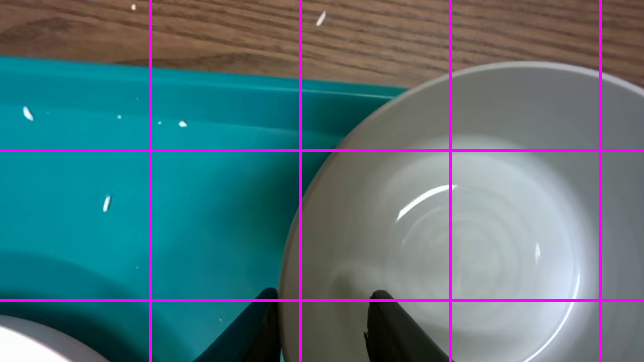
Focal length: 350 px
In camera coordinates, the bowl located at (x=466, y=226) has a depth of 11.7 centimeters.
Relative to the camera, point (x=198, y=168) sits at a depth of 13.4 centimeters.
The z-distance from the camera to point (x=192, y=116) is 13.3 centimeters.
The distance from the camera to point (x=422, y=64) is 13.3 centimeters.
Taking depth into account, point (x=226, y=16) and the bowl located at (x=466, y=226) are 12.1 centimeters apart.
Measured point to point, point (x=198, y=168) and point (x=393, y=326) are 9.6 centimeters apart.
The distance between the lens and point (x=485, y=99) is 9.5 centimeters.
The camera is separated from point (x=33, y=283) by 13.8 centimeters.
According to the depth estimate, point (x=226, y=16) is 13.7 centimeters from the camera.
